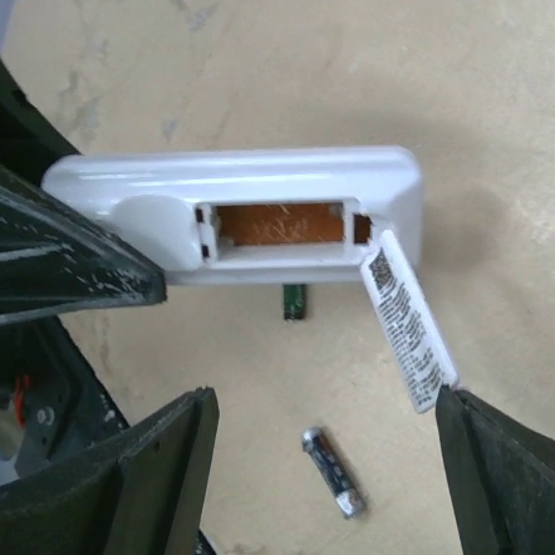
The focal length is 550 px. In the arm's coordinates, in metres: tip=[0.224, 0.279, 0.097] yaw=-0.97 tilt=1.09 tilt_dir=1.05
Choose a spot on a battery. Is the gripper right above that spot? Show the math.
Battery: at (318, 448)
Spot straight below the gripper: (466, 379)
Error right in the image ~ -0.069 m
Error up in the image ~ -0.032 m
Image right, in the arm's axes = (cos(yaw), sin(yaw)) = (cos(-0.97), sin(-0.97)) = (0.565, -0.825)
Image up, in the arm's axes = (-sin(yaw), cos(yaw)) = (0.825, 0.565)
Move = error right * image right + error up * image up = -0.069 * (0.565, -0.825) + (-0.032) * (0.825, 0.565) = (-0.065, 0.039) m
Goal = tip + move = (0.224, 0.279) + (-0.065, 0.039) = (0.159, 0.318) m
Distance to move = sqrt((-0.065)**2 + 0.039**2) = 0.076 m
Lined up (within 0.02 m)? 0.076 >= 0.02, so no
